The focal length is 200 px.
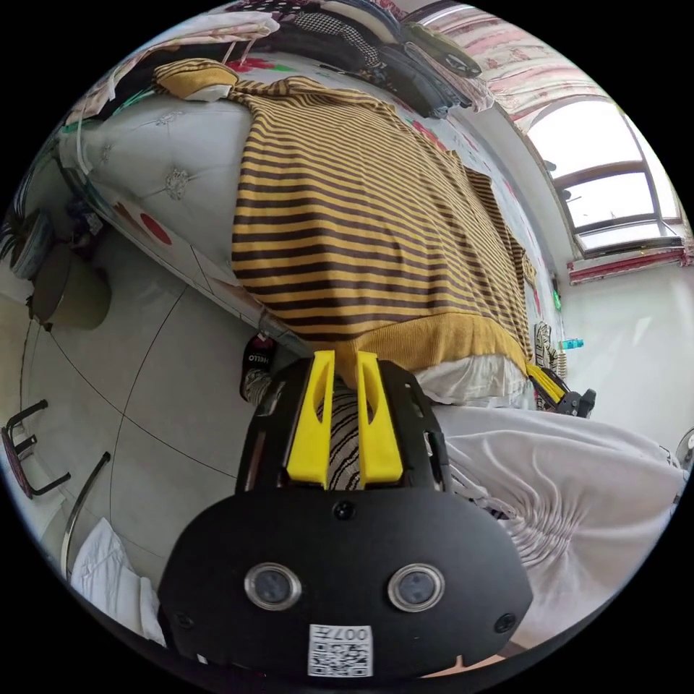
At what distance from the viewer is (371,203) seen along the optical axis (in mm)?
234

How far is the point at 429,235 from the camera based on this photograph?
0.963 ft

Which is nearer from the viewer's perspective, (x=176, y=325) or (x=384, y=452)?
(x=384, y=452)

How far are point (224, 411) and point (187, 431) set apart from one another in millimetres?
246

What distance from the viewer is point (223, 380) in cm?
95.0

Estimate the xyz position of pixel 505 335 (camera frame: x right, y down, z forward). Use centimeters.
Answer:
(38.0, -4.1, 41.2)

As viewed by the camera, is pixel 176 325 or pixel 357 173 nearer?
pixel 357 173

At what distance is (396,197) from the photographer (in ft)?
0.861

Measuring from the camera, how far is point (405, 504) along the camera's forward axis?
0.048 m

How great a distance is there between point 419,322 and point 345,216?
0.165m

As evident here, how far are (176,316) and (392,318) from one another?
1.154 metres

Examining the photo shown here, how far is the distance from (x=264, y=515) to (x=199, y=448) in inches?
48.42

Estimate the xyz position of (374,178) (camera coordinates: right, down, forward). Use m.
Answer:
(0.037, -0.264, 0.242)

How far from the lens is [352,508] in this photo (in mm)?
48

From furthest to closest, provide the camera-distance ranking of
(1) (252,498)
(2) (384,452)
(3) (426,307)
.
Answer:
(3) (426,307), (2) (384,452), (1) (252,498)

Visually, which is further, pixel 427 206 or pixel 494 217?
pixel 494 217

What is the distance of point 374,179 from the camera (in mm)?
241

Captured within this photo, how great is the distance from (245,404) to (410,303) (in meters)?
1.042

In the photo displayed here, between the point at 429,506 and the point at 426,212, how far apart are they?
40.4cm

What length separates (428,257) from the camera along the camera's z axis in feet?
0.926

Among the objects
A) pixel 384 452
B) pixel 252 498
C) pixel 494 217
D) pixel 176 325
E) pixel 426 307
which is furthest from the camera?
pixel 176 325

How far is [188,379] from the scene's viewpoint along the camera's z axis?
2.807ft

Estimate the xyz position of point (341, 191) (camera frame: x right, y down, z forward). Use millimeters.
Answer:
(-11, -203, 209)
